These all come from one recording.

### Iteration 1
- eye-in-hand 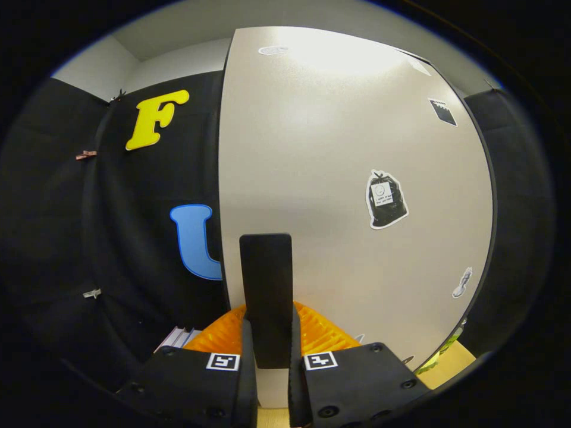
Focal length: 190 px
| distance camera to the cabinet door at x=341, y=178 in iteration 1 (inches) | 7.0 |
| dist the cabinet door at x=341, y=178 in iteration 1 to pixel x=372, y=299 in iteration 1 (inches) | 6.2 |

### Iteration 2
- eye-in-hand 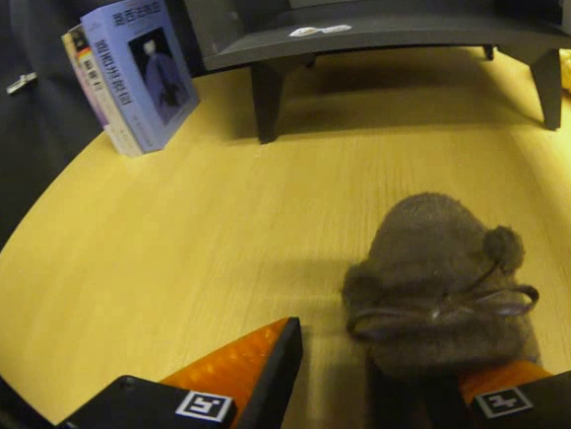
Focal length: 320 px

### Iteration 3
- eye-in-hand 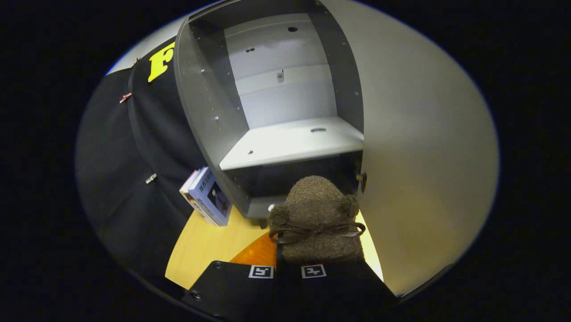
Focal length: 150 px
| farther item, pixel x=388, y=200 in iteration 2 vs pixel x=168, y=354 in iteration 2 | pixel x=388, y=200 in iteration 2 |

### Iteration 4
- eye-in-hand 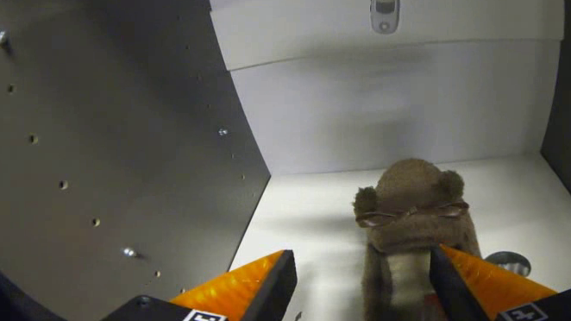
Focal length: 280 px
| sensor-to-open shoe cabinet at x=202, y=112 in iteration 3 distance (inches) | 10.3 |
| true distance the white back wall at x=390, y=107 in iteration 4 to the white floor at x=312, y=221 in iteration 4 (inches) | 5.9 |
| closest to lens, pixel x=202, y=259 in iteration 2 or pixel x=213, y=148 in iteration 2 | pixel x=202, y=259 in iteration 2 |
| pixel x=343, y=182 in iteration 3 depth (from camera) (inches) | 17.6 |
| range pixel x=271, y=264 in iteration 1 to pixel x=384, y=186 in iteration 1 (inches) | 5.8 |
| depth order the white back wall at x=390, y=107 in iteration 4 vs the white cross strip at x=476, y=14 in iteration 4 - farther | white back wall |
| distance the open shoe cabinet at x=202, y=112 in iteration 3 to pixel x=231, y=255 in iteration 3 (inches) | 19.8 |
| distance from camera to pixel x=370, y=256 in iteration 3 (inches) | 11.8 |
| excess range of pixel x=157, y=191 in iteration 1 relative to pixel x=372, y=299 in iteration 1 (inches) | 15.3 |
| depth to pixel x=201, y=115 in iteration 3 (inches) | 10.1 |
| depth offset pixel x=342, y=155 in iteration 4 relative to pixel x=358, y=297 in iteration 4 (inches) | 4.7 |
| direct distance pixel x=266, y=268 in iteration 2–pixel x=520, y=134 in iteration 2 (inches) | 11.5 |
